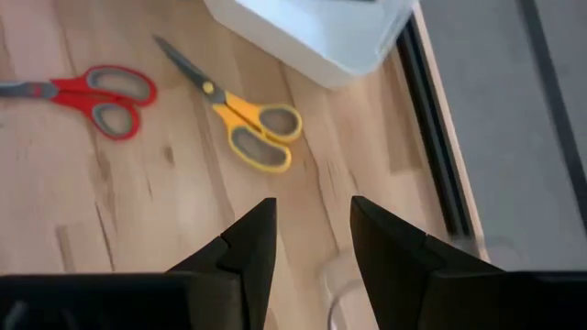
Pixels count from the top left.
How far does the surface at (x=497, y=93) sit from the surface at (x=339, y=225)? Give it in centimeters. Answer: about 129.8 cm
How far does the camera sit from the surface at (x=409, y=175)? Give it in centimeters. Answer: about 34.1 cm
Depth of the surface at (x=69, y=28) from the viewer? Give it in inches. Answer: about 12.2 in
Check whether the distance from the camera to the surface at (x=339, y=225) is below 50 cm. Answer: yes
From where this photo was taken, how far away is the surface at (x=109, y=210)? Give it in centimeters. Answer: about 30.9 cm
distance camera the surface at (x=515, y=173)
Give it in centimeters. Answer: about 126.0 cm
